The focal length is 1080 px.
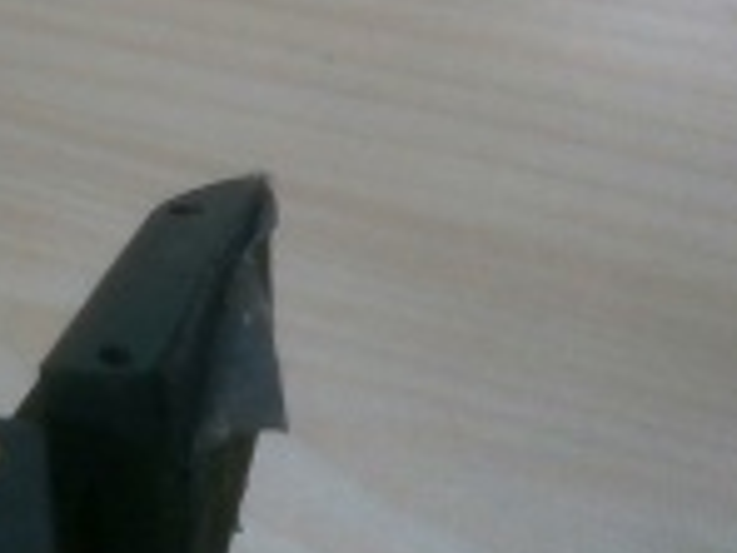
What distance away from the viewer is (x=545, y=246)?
6.55 inches

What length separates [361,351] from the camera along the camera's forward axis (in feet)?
0.533

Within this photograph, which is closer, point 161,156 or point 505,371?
point 505,371

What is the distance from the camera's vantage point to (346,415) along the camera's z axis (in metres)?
0.158

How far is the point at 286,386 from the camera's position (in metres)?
0.162

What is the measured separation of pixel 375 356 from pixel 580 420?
0.103 ft

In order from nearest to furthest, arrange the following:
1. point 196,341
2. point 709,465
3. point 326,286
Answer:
1. point 196,341
2. point 709,465
3. point 326,286

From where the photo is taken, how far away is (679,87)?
0.178 metres

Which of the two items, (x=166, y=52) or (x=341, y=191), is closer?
(x=341, y=191)

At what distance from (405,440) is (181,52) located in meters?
0.090

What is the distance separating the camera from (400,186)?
177mm

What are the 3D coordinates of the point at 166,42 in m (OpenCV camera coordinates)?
(-0.038, -0.044, 0.204)

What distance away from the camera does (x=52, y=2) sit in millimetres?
215

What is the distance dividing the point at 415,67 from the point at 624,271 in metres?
0.055

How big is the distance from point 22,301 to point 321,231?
0.162ft

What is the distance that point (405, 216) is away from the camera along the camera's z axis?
0.174 metres

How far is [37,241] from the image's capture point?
0.602 feet

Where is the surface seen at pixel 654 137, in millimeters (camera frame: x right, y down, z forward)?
(47, -23, 174)

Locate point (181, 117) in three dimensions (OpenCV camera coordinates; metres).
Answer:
(-0.033, -0.029, 0.193)

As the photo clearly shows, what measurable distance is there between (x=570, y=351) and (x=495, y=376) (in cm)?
1.1

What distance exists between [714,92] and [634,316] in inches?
1.79

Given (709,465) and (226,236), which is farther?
(709,465)

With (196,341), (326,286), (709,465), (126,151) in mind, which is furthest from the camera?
(126,151)
